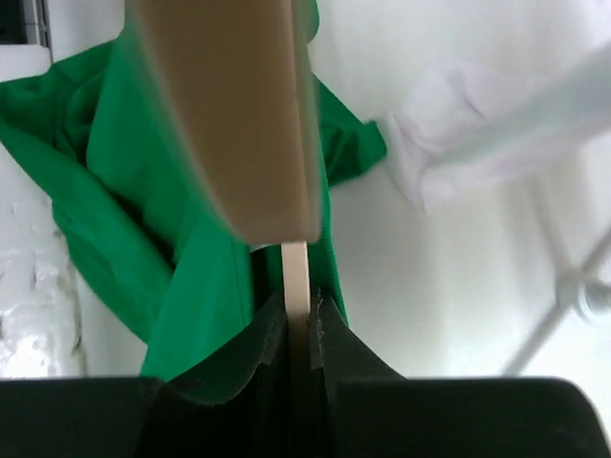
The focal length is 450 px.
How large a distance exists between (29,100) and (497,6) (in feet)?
1.670

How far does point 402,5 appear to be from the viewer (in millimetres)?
494

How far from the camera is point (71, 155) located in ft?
1.185

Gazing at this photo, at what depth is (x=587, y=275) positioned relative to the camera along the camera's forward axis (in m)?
0.479

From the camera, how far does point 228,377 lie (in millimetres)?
77

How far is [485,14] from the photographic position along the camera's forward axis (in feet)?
1.714

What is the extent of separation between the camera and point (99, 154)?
1.151 ft

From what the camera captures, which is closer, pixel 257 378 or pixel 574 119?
pixel 257 378

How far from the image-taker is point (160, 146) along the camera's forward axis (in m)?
0.343

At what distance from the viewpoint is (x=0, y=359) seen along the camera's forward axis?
0.348 metres

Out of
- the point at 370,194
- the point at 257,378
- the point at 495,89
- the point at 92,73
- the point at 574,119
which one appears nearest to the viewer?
the point at 257,378

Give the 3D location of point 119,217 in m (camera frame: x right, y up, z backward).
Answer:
(-0.142, 0.008, -0.344)

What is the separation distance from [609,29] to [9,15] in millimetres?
681

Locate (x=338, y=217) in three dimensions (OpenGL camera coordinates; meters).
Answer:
(0.032, 0.011, -0.437)

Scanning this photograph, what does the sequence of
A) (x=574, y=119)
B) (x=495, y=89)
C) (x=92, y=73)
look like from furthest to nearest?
(x=495, y=89) → (x=92, y=73) → (x=574, y=119)

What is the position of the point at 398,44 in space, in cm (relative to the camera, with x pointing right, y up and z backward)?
(10.2, 20.1, -48.4)

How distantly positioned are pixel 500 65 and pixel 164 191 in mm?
410

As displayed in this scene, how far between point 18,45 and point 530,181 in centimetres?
52.6

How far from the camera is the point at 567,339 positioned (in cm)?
47.4

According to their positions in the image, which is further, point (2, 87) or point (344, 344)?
point (2, 87)

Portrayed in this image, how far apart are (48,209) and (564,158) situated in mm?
547

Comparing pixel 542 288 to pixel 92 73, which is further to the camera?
pixel 542 288

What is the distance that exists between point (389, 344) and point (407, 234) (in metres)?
0.112
